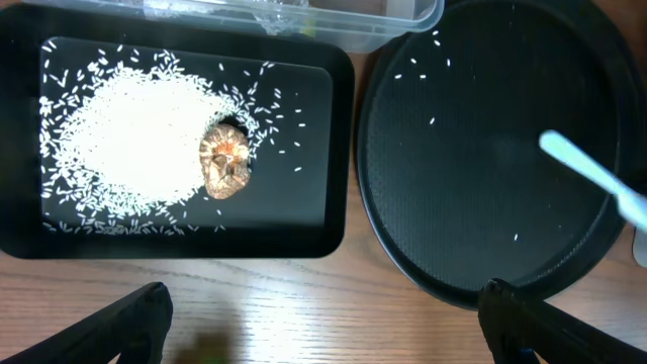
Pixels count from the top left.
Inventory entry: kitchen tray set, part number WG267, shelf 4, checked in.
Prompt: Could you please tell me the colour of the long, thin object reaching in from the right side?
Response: It is light blue.

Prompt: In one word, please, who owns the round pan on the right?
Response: Unknown

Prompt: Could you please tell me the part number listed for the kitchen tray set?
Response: The part number listed is WG267.

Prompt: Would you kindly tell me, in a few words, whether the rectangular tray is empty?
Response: No, it isn't empty.

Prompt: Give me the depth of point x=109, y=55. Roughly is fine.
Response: Around 28 cm

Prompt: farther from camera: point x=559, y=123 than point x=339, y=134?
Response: Yes

